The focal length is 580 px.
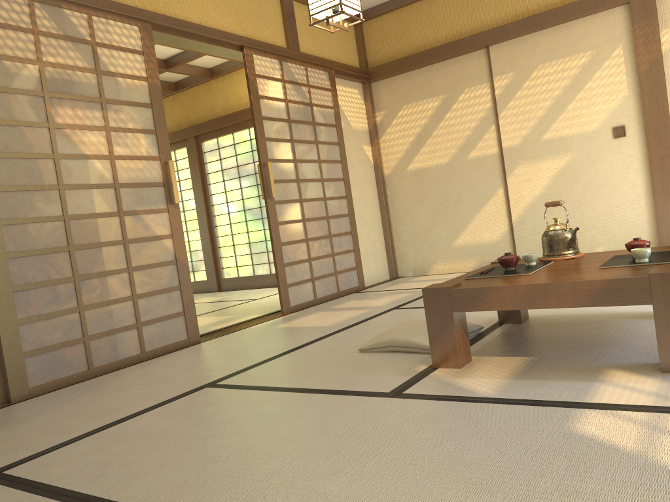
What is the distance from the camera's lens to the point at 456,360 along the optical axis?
245cm

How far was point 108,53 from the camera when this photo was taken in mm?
3736

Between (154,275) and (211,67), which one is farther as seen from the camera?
(211,67)

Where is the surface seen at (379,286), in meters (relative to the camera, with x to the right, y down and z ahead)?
(0.45, 0.36, 5.93)

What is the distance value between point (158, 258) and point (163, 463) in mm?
2235

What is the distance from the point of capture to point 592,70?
5.26 m

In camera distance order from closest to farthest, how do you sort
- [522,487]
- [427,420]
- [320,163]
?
[522,487] → [427,420] → [320,163]

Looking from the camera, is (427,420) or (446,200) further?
(446,200)

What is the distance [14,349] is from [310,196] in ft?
9.55

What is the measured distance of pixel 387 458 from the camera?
163cm

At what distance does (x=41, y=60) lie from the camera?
11.0ft

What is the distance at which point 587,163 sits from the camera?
17.6ft

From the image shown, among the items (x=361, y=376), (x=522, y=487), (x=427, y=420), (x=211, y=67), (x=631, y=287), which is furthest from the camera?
(x=211, y=67)

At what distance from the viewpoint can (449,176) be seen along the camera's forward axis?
6180 millimetres

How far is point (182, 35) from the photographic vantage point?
4.30 meters

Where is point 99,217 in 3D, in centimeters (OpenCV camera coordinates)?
(-145, -21, 356)

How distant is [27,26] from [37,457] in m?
2.47

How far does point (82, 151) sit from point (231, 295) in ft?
13.0

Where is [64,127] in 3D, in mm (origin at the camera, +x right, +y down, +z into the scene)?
(-1600, -729, 3431)

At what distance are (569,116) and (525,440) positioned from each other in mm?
4519

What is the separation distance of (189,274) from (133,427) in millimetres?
1906

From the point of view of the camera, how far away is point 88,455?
2029mm
